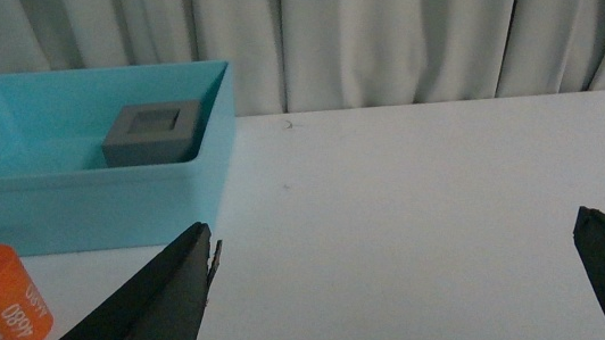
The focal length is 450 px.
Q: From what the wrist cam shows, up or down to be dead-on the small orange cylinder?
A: down
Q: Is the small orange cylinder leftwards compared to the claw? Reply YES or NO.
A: YES
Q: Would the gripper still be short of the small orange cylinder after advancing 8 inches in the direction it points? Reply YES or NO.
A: NO
